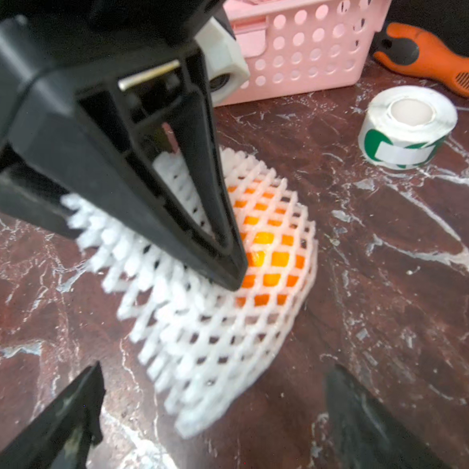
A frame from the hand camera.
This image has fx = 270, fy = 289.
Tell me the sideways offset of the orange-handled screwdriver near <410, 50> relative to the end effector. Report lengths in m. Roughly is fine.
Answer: 0.16 m to the right
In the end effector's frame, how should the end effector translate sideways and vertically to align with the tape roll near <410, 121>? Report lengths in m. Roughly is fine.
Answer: 0.14 m to the right / 0.06 m up
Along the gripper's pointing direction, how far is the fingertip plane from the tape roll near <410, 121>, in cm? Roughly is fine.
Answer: approximately 14 cm
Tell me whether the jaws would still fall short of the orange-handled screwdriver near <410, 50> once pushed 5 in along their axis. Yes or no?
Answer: yes
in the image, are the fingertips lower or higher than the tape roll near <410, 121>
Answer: lower
